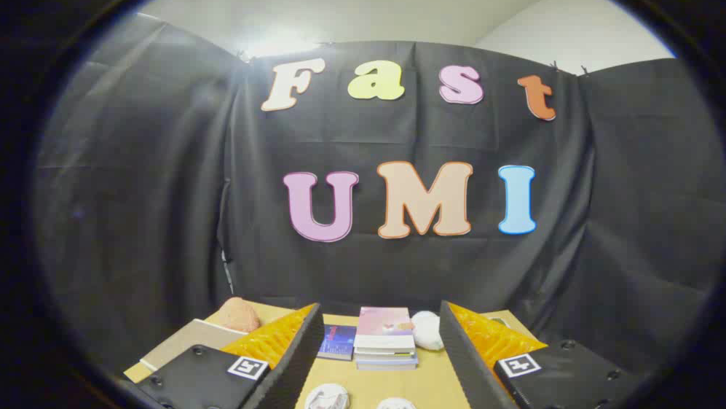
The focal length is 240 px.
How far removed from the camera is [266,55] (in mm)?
946

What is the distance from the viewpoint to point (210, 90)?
0.81 meters

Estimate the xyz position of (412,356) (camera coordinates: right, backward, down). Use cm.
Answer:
(11.9, -49.6, 45.4)

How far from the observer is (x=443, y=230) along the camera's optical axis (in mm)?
877

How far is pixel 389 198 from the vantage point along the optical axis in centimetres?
89.8

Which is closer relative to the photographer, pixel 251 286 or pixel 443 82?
pixel 443 82

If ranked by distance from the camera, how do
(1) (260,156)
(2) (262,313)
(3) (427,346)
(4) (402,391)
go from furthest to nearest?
(1) (260,156), (2) (262,313), (3) (427,346), (4) (402,391)

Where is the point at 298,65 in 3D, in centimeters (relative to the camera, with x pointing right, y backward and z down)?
(-32.1, -92.4, -75.0)

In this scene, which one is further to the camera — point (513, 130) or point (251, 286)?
point (251, 286)

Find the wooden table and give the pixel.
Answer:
(433, 396)

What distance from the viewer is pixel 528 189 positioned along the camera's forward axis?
822mm

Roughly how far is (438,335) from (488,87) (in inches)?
44.10

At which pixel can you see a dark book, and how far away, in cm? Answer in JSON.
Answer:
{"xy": [338, 341], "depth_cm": 59.0}

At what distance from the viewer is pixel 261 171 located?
3.121ft

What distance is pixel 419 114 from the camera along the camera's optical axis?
0.87 m

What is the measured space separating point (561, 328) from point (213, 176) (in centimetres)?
184.4

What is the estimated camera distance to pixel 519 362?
0.05 metres

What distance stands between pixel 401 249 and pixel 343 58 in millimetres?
1000

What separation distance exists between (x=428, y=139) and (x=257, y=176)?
724 millimetres
